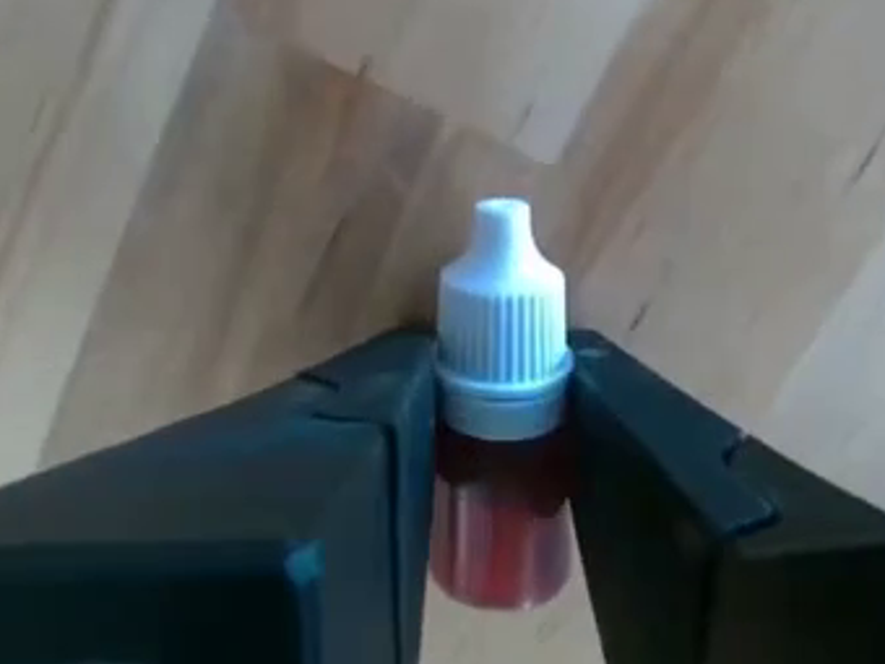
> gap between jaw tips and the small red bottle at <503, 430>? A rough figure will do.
My estimate: 2 centimetres.
